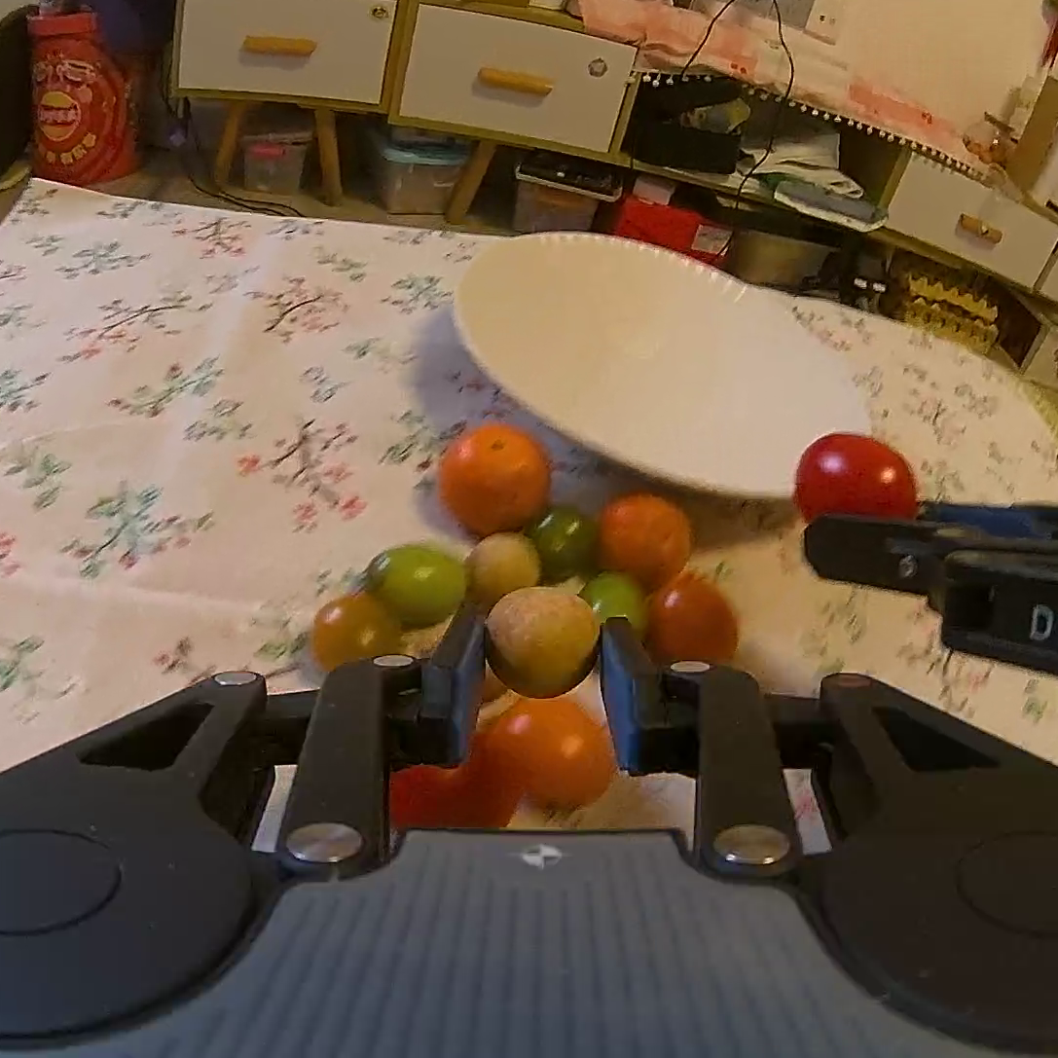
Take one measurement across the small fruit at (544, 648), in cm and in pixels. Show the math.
Physical size ≈ 2.3 cm
Edge pixels: (544, 587), (544, 699)
Apparent size = 699 − 587 = 112 px
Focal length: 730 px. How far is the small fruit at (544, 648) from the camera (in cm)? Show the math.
Depth = focal length × physical size / apparent size = 730 × 2.3 / 112 = 15.0 cm
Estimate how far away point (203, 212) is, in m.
0.43
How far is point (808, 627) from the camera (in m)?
0.28
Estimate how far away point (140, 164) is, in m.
1.19
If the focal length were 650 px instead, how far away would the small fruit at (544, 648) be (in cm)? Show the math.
Depth = focal length × physical size / apparent size = 650 × 2.3 / 112 = 13.3 cm
